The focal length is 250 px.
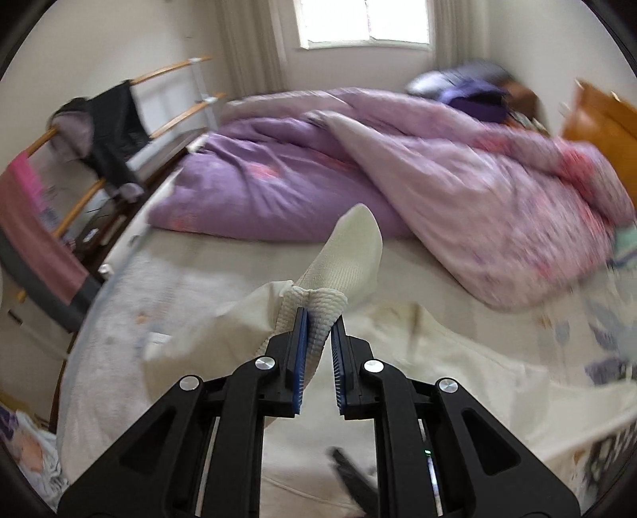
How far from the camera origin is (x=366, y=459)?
30.0cm

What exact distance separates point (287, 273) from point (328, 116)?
1.699 ft

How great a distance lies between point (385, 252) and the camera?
579mm

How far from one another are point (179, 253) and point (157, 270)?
87mm

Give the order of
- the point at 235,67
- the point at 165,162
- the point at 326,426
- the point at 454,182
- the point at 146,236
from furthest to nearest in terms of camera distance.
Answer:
the point at 235,67 → the point at 165,162 → the point at 146,236 → the point at 454,182 → the point at 326,426

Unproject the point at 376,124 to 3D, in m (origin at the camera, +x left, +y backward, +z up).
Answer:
(-0.245, -0.947, 0.592)

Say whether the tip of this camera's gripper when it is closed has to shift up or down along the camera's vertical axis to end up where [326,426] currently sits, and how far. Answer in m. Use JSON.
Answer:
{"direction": "down", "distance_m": 0.245}

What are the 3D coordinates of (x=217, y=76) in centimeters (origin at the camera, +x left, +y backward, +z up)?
(119.6, -210.0, 213.4)

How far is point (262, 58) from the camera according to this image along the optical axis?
6.821ft

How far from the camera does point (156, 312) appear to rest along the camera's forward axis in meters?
0.516

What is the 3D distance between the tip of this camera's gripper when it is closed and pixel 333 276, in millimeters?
33

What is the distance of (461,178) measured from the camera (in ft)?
1.683

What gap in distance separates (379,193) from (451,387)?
577 millimetres

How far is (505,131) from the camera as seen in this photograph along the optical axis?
21.37 inches

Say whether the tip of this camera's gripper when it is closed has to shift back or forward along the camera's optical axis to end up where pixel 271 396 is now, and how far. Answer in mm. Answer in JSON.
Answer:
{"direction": "back", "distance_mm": 62}

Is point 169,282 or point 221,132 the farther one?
point 221,132

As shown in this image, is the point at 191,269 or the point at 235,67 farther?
the point at 235,67

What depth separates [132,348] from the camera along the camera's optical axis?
459 millimetres

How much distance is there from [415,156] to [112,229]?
1651 mm

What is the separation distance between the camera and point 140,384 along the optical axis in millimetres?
402

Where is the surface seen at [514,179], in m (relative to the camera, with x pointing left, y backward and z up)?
(-0.529, -0.492, 0.218)

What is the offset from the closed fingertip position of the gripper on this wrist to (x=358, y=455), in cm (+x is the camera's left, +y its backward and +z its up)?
(-6.2, -17.6, -28.3)

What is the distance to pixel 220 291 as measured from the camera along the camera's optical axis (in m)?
0.557

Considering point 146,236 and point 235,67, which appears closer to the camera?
point 146,236

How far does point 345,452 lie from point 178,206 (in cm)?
80.8

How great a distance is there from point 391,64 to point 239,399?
3.042 metres

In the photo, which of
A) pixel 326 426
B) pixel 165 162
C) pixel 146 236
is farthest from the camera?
pixel 165 162
